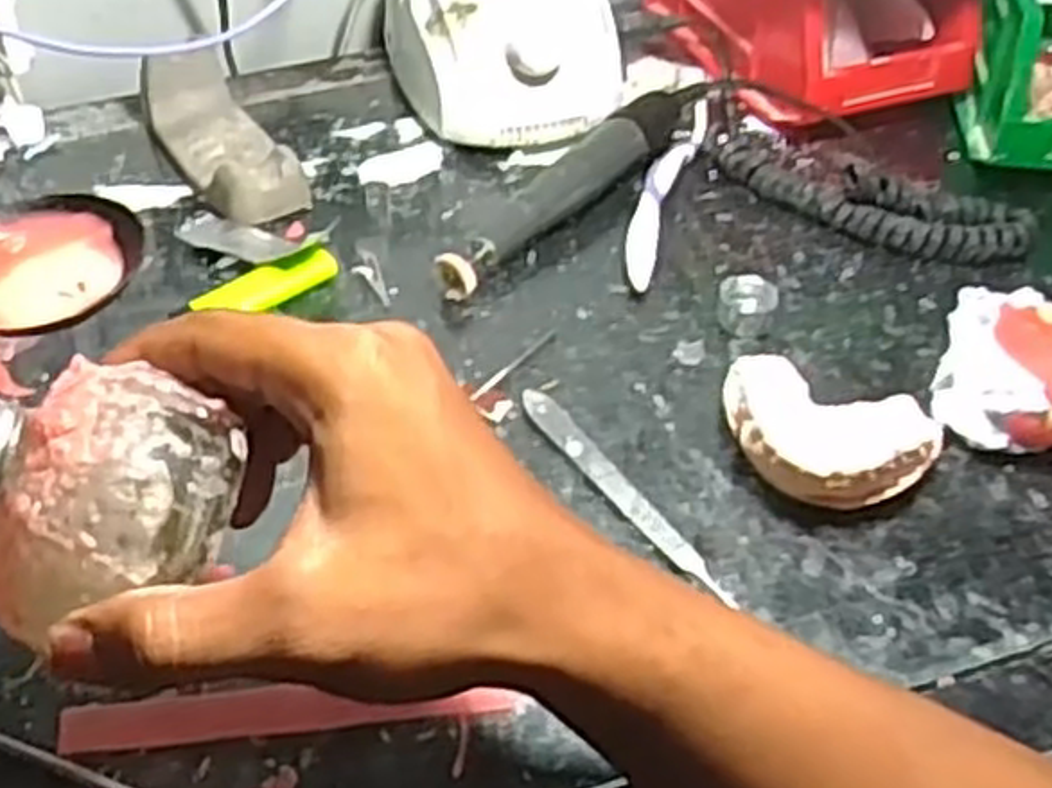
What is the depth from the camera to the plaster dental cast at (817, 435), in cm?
46.1
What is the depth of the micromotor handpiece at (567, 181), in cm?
58.4
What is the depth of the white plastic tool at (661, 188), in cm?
60.0
